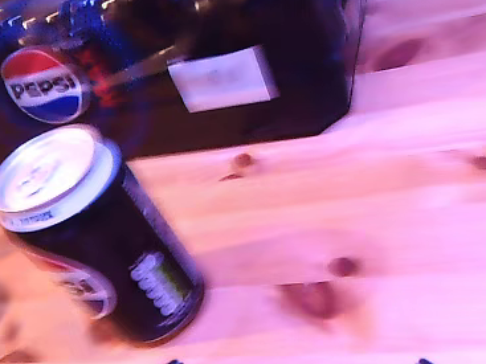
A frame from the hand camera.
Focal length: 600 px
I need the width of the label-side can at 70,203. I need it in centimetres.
5.7 cm or so.
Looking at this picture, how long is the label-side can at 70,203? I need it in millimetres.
It measures roughly 123 mm.
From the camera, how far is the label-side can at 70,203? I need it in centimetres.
Around 26.3 cm.
